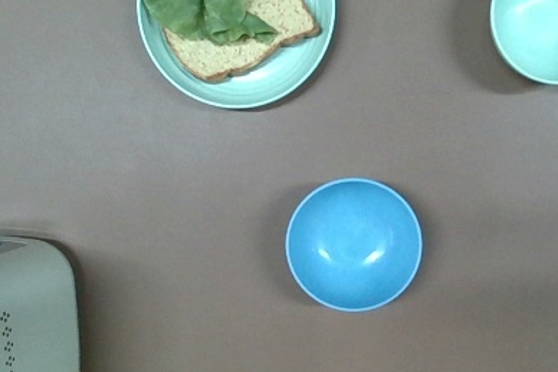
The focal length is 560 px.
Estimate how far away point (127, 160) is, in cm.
60.0
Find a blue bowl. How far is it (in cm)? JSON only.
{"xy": [353, 240], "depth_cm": 59.6}
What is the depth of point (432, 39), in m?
0.58
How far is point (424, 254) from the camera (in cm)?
61.3
